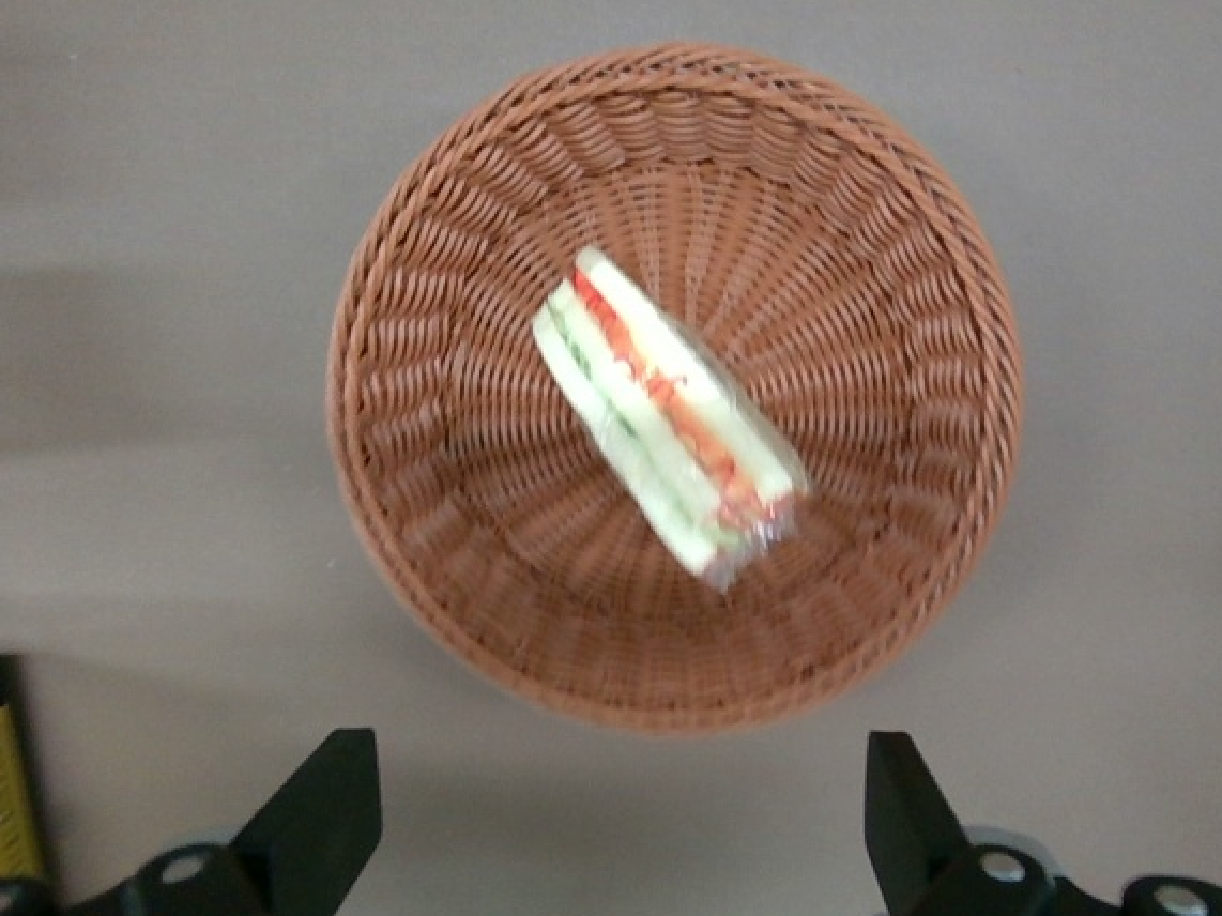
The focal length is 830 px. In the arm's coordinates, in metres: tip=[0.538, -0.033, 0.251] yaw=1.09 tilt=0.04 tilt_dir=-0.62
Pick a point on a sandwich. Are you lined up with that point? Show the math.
Sandwich: pixel (666, 420)
Spot straight below the gripper: (665, 480)
Gap right in the picture: about 0.004 m
Gap up in the picture: about 0.044 m
Picture right, in the arm's axes = (cos(yaw), sin(yaw)) = (cos(1.09), sin(1.09)) = (0.462, 0.887)
Picture up, in the arm's axes = (-sin(yaw), cos(yaw)) = (-0.887, 0.462)
Move = gap right * picture right + gap up * picture up = 0.004 * (0.462, 0.887) + 0.044 * (-0.887, 0.462) = (-0.037, 0.024) m
New position = tip + move = (0.538, -0.033) + (-0.037, 0.024) = (0.501, -0.009) m
Length of the move = sqrt((-0.037)^2 + 0.024^2) = 0.044 m
Lined up (within 0.02 m)? 0.044 >= 0.02, so no
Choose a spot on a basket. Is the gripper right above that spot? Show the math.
Basket: pixel (429, 574)
Spot straight below the gripper: (665, 480)
Gap right in the picture: about -0.107 m
Gap up in the picture: about -0.033 m
Picture right, in the arm's axes = (cos(yaw), sin(yaw)) = (cos(1.09), sin(1.09)) = (0.462, 0.887)
Picture up, in the arm's axes = (-sin(yaw), cos(yaw)) = (-0.887, 0.462)
Move = gap right * picture right + gap up * picture up = -0.107 * (0.462, 0.887) + (-0.033) * (-0.887, 0.462) = (-0.020, -0.110) m
New position = tip + move = (0.538, -0.033) + (-0.020, -0.110) = (0.518, -0.143) m
Length of the move = sqrt((-0.020)^2 + (-0.110)^2) = 0.112 m
Lined up (within 0.02 m)? 0.112 >= 0.02, so no
